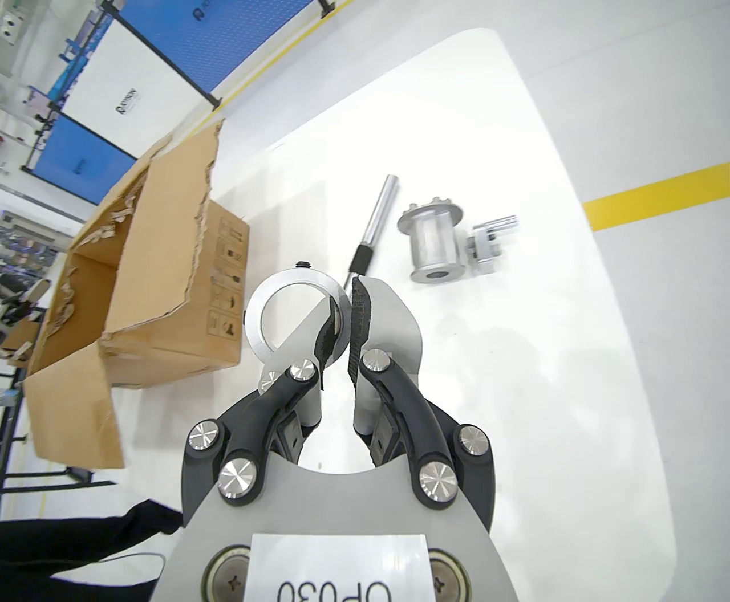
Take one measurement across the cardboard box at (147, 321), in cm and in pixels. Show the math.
Real size ≈ 34.9 cm
Edge pixels: (100, 468), (210, 127)
Size in pixels = √((210 - 100)² + (468 - 127)²) = 358 px
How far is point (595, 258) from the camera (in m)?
0.194
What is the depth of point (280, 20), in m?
2.198
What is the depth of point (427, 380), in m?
0.236
